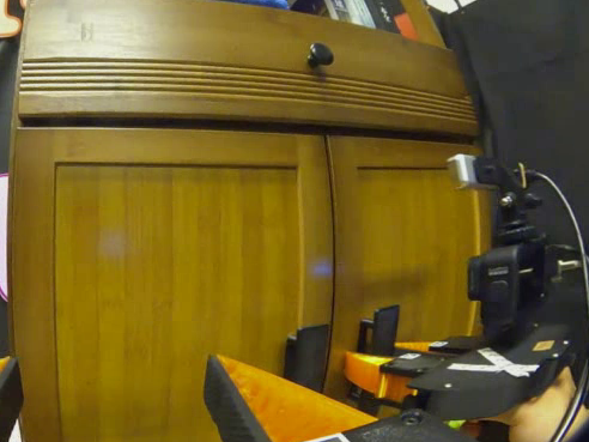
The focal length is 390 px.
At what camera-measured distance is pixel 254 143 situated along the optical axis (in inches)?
11.89

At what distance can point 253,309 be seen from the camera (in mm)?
299

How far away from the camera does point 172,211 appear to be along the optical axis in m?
0.266

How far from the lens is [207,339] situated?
27.9 centimetres

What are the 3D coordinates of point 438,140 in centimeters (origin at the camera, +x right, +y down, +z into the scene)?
(18.1, -9.6, 43.0)

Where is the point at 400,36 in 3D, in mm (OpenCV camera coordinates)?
(159, -240, 423)

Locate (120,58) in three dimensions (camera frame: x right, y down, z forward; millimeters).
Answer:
(-127, -147, 252)

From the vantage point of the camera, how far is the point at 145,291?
10.00 inches

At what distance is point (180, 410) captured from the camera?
26.8cm

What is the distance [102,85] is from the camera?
241 mm

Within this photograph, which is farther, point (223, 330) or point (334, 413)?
point (223, 330)

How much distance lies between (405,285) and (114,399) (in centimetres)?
29.4

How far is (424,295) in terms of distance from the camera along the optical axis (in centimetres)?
40.7

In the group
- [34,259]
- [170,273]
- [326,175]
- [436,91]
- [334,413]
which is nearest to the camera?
[334,413]

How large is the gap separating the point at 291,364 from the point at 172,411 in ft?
0.337

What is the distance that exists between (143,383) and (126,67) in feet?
0.920

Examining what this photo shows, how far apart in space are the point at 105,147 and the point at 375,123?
0.254 meters

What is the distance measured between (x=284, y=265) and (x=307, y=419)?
0.680 ft

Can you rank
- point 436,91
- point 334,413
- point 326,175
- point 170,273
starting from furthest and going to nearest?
point 436,91 → point 326,175 → point 170,273 → point 334,413

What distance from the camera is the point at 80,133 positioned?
23.0 cm

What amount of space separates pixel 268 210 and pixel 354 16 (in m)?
0.445

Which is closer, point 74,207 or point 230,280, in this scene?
point 74,207

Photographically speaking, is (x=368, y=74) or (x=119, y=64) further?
(x=368, y=74)
